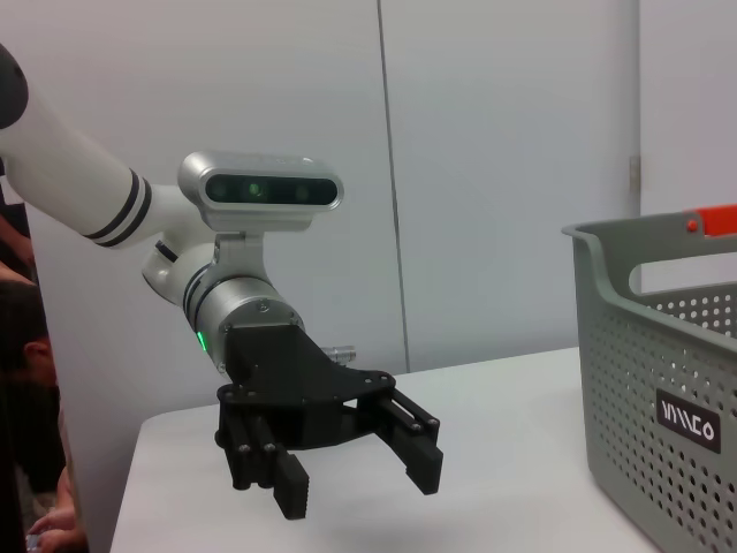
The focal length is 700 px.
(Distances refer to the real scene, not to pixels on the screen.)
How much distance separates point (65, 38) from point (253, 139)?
0.219m

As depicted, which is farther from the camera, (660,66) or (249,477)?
(660,66)

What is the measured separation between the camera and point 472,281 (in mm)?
880

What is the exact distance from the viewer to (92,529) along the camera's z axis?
33.31 inches

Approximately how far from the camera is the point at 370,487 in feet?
1.898

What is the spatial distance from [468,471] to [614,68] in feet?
1.729

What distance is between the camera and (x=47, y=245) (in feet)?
2.530

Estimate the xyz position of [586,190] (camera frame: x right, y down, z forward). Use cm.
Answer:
(26.3, -10.9, 87.1)

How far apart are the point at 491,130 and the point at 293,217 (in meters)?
0.438

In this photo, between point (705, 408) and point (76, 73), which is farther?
point (76, 73)

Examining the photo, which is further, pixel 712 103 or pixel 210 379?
pixel 210 379

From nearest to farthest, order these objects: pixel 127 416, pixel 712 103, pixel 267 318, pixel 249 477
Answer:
pixel 249 477 < pixel 267 318 < pixel 712 103 < pixel 127 416

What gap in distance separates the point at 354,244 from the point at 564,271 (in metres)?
0.273

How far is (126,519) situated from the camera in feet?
1.854

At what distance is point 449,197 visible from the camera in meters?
0.852

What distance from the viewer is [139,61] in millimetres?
763

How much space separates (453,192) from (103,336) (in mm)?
444

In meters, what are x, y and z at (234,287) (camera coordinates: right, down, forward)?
(-0.096, 0.006, 0.475)

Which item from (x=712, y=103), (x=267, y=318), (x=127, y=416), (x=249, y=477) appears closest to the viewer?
(x=249, y=477)

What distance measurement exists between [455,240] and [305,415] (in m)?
0.522

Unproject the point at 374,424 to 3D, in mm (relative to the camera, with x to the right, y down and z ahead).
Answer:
(0, 87, 414)

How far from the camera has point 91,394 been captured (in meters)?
0.816

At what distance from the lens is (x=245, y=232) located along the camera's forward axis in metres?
0.476
